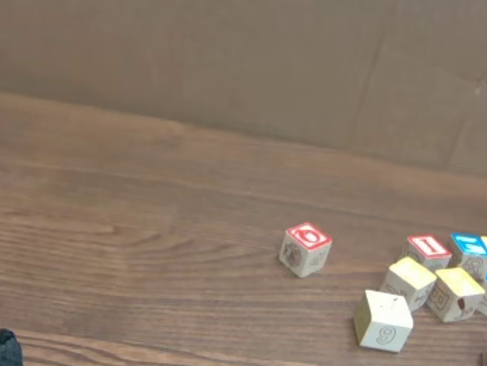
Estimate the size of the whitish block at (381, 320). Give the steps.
True span ≈ 4.2 cm
Edges: (354, 316), (412, 326)
Span in the image = √((412 − 354)² + (326 − 316)²) = 59 px
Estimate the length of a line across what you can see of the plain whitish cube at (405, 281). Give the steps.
True span ≈ 3.7 cm
Edges: (389, 270), (427, 295)
Span in the image = √((427 − 389)² + (295 − 270)²) = 45 px
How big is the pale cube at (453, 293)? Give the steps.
True span ≈ 4.1 cm
Edges: (435, 312), (471, 276)
Span in the image = √((471 − 435)² + (312 − 276)²) = 51 px
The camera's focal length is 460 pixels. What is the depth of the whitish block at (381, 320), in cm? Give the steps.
Depth = focal length × true span ÷ span in the image = 460 × 4.2 ÷ 59 = 32.7 cm
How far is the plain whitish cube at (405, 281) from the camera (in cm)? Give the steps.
Depth = focal length × true span ÷ span in the image = 460 × 3.7 ÷ 45 = 37.8 cm
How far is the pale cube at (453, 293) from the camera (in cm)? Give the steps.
Depth = focal length × true span ÷ span in the image = 460 × 4.1 ÷ 51 = 37.0 cm
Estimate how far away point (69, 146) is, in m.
0.501
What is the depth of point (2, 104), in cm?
56.2
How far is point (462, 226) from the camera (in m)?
0.511
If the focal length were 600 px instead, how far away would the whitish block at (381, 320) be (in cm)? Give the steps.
Depth = focal length × true span ÷ span in the image = 600 × 4.2 ÷ 59 = 42.7 cm
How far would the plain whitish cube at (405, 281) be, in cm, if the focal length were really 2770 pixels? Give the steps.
Depth = focal length × true span ÷ span in the image = 2770 × 3.7 ÷ 45 = 227.8 cm
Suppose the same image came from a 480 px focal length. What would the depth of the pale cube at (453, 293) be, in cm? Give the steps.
Depth = focal length × true span ÷ span in the image = 480 × 4.1 ÷ 51 = 38.6 cm
